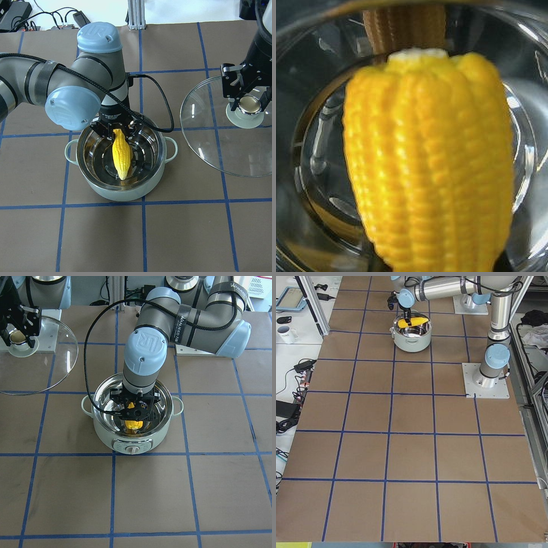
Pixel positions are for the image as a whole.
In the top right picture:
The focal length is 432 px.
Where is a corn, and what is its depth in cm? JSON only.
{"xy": [428, 177], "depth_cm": 11.7}
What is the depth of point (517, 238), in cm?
24.6
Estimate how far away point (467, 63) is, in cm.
12.8
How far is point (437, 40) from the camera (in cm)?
17.0
